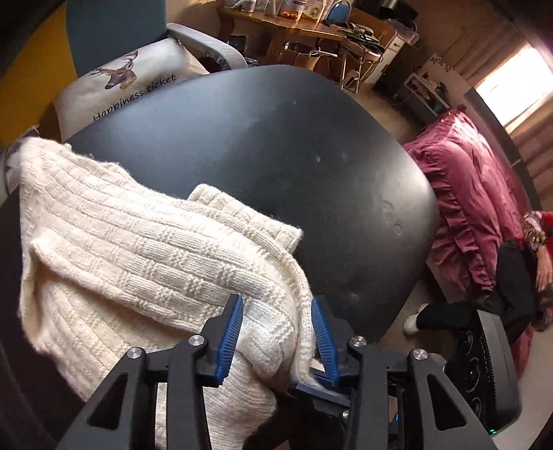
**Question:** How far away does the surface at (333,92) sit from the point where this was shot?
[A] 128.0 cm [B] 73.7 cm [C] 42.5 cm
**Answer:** C

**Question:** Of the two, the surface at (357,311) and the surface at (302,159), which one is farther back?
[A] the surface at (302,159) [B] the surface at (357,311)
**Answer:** A

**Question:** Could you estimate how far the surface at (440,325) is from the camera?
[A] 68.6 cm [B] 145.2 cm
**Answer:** A

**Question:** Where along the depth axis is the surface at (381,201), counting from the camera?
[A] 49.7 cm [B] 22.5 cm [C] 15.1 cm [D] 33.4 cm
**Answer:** D

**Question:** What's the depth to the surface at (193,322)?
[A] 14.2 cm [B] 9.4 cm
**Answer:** A

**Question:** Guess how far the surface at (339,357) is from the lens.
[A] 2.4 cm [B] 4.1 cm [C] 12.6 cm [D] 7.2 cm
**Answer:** D

